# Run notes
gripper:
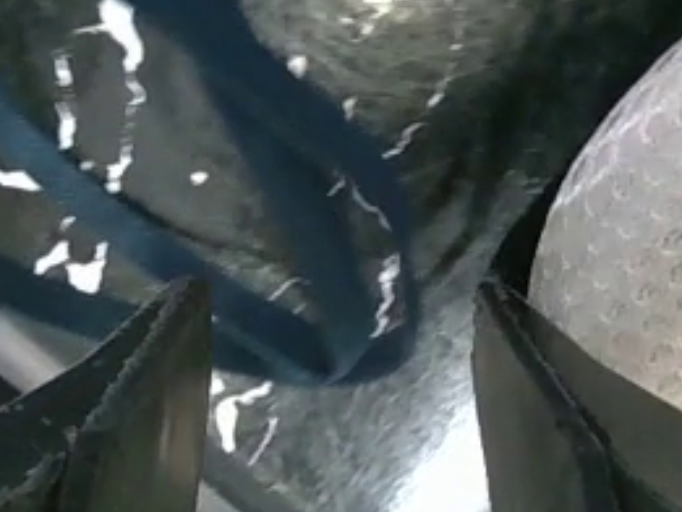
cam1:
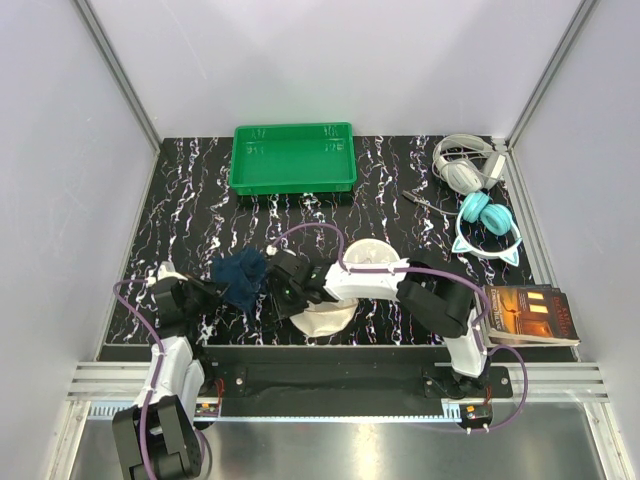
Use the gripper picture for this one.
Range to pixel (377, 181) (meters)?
0.152 m
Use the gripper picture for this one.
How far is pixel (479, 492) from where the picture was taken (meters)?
0.174 m
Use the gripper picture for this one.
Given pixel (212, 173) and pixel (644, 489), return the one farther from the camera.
Pixel (212, 173)
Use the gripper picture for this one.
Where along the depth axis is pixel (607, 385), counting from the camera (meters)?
0.104 m
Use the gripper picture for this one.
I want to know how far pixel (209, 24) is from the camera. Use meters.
0.147 m
